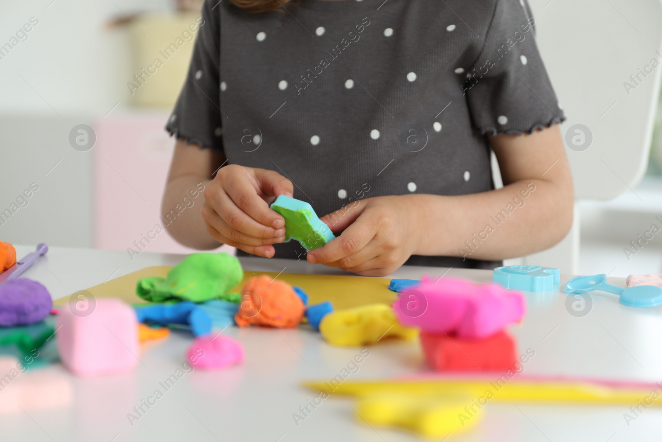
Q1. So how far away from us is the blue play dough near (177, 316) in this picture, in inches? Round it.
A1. 24 in

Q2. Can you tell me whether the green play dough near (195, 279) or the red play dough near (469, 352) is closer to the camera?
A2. The red play dough

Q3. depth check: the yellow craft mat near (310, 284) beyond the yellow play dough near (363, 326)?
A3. Yes

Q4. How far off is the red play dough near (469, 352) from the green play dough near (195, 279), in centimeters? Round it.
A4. 22 cm

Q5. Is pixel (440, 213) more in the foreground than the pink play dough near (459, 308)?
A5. No

